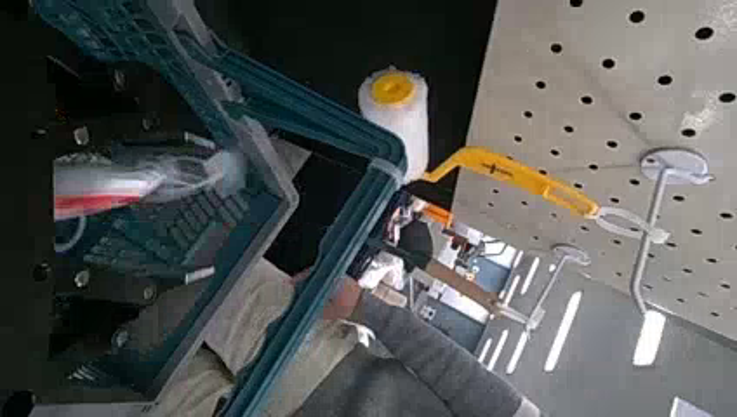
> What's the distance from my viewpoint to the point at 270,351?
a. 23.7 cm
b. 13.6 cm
b.
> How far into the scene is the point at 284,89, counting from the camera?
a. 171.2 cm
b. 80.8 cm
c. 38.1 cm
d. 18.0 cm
d.
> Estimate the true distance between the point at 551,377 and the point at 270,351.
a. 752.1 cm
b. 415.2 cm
b.
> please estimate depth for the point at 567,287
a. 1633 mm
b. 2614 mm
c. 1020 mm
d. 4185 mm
d.
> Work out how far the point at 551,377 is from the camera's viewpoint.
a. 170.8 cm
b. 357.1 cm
b.
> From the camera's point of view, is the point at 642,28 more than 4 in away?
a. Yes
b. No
a.
